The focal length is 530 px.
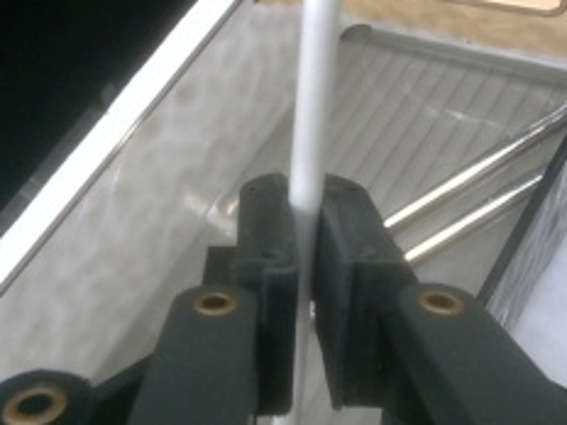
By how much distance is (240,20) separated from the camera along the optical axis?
24.3 centimetres

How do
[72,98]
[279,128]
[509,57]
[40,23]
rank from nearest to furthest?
[509,57] → [279,128] → [40,23] → [72,98]

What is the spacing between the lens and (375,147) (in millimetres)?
266

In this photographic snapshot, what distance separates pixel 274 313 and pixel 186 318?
0.049ft

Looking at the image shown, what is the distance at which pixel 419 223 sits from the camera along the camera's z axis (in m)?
0.24

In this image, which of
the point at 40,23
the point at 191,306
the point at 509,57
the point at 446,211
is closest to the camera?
the point at 191,306

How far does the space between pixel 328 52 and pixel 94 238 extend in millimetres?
170

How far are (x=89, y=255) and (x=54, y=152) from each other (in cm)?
115.3

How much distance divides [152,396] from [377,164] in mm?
219

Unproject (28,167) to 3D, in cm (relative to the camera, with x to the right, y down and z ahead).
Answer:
(-60.2, -10.6, 121.1)

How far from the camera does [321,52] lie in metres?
0.09

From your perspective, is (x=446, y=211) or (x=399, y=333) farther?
(x=446, y=211)

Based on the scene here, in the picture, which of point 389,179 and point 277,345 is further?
point 389,179

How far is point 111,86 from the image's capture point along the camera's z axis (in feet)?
4.26

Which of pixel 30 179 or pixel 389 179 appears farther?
pixel 30 179

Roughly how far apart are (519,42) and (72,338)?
0.25 m

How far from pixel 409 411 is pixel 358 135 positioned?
0.21 m

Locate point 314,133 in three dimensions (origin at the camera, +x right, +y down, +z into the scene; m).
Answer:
(0.005, -0.013, 0.089)

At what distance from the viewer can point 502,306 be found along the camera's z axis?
16.2 centimetres

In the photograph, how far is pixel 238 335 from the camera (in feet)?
0.21

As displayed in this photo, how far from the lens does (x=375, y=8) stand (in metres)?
0.29

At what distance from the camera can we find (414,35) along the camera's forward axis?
290 millimetres

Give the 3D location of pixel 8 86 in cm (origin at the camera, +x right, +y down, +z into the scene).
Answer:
(-58.5, -26.8, 108.0)
